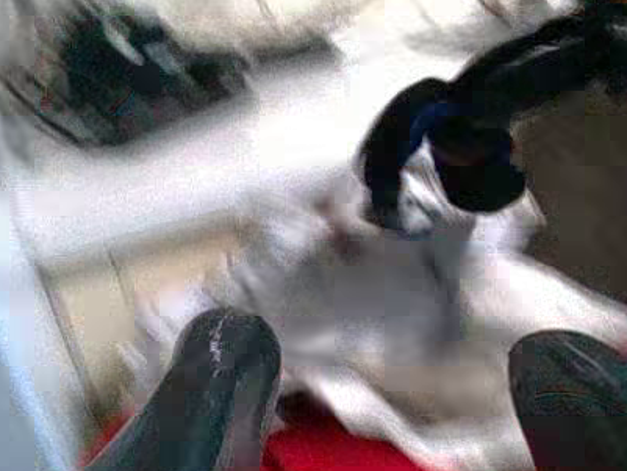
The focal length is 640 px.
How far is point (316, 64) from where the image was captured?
862 millimetres

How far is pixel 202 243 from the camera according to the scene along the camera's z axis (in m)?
0.58

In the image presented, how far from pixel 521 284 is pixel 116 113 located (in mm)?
479

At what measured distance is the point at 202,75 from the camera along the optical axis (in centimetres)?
81.6

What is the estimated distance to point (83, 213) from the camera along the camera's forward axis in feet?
1.71

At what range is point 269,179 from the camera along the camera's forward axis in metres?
0.59

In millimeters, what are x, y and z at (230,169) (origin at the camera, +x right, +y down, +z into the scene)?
(-72, -56, 572)

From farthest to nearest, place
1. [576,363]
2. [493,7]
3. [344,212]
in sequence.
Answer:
[493,7], [344,212], [576,363]

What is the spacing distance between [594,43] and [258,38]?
0.73m

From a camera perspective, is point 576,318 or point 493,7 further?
point 493,7

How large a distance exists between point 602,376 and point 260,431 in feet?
0.16

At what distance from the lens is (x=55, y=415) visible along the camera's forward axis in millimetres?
357

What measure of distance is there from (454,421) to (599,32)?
0.631 ft

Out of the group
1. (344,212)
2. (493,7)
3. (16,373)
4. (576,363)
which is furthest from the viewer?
(493,7)

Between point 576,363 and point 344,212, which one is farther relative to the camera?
point 344,212

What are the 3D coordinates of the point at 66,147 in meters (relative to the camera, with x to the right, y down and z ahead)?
(-0.242, -0.085, 0.650)

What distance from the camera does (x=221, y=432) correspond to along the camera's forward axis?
7.0cm

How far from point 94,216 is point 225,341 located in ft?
1.54

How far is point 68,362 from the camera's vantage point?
51.7cm

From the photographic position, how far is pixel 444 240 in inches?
15.87

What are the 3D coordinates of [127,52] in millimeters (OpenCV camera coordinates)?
(-220, -216, 790)

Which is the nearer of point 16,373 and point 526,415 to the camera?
point 526,415

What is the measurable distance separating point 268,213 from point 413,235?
0.10m
